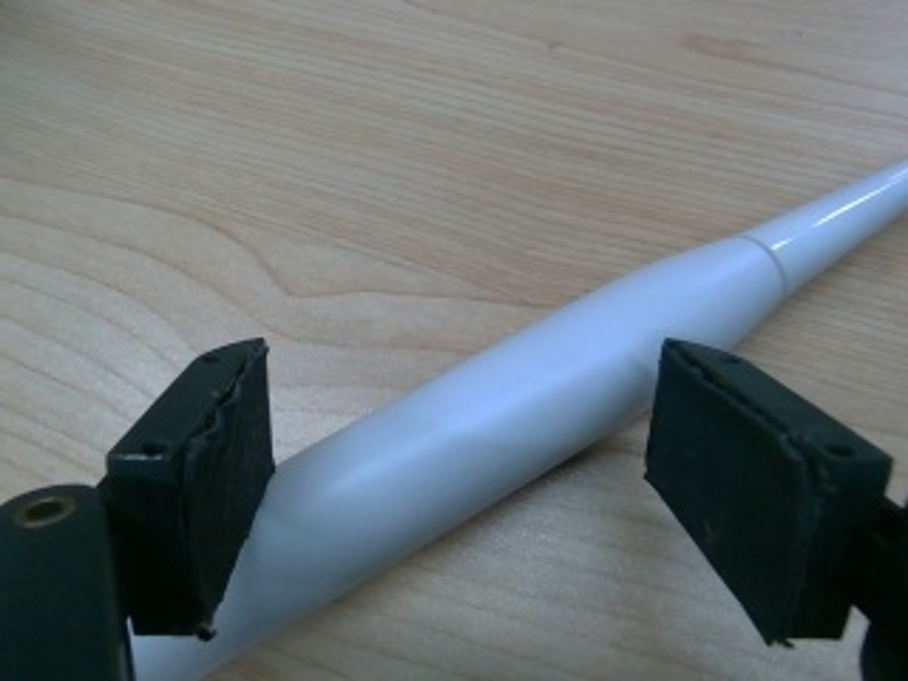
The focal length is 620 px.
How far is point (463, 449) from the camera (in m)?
0.108
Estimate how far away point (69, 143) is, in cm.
17.7
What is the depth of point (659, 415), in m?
0.091
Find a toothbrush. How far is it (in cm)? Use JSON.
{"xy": [424, 463], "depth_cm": 10.7}
